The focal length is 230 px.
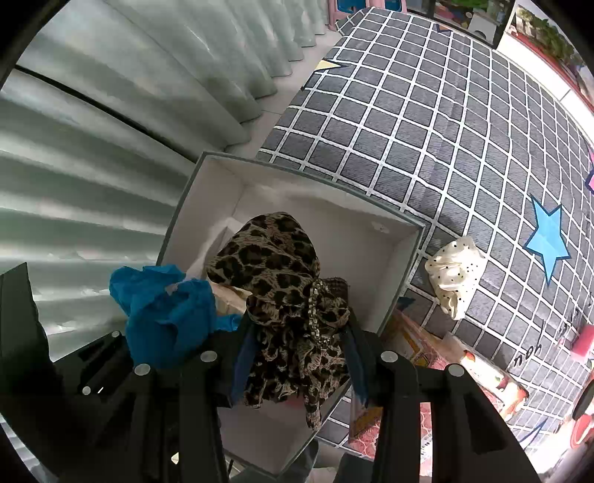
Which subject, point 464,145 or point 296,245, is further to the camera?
point 464,145

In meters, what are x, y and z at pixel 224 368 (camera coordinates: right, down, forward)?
(-0.027, 0.041, 0.072)

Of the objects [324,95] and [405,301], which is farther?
[324,95]

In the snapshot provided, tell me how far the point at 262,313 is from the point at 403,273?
101 millimetres

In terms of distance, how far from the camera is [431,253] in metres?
0.223

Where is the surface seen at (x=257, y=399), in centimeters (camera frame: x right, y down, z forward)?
(-2.3, 7.9, 10.5)

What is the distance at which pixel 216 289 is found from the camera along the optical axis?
233 mm

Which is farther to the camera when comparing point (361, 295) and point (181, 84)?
point (181, 84)

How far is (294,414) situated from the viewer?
240 mm

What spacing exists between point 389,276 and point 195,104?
0.748 metres

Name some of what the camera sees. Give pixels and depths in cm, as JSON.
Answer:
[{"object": "leopard-print scarf", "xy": [274, 260], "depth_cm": 10.3}, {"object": "checked mat", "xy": [427, 111], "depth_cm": 22.7}]

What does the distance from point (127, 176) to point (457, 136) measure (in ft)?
2.558

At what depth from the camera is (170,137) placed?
561 mm

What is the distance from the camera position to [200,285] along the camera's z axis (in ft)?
0.472

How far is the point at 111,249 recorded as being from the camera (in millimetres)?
562

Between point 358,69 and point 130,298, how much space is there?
1.249 feet

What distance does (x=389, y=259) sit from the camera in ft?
0.754

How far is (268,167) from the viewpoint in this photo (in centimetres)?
17.5
